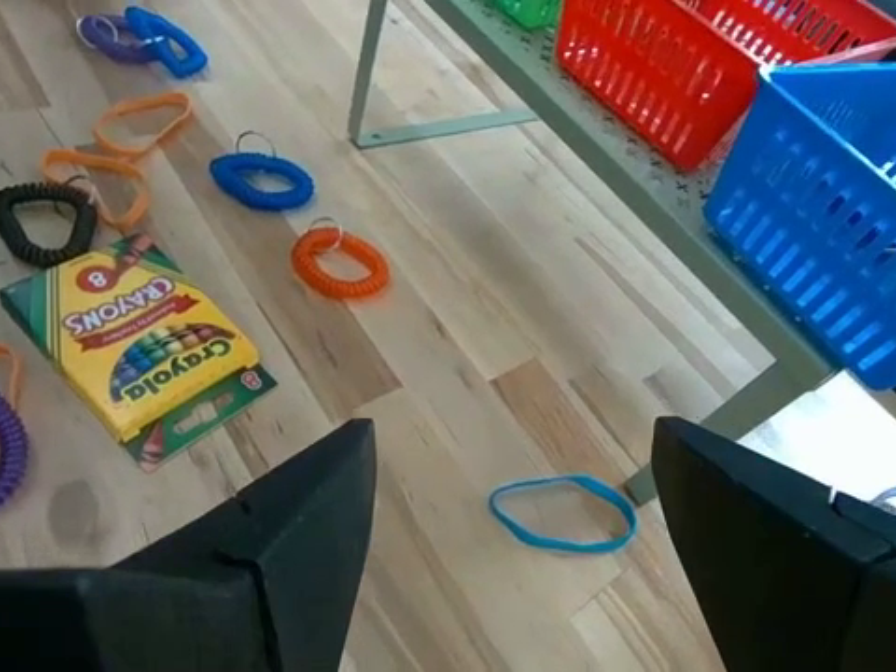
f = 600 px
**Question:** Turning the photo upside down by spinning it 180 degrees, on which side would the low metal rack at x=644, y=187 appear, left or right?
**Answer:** left

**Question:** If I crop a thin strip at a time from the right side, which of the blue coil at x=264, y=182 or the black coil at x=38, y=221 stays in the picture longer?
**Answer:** the black coil

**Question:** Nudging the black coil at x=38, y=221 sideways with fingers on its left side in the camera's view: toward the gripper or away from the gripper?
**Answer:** toward the gripper

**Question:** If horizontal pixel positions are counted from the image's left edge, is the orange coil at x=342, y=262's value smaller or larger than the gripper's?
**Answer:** smaller

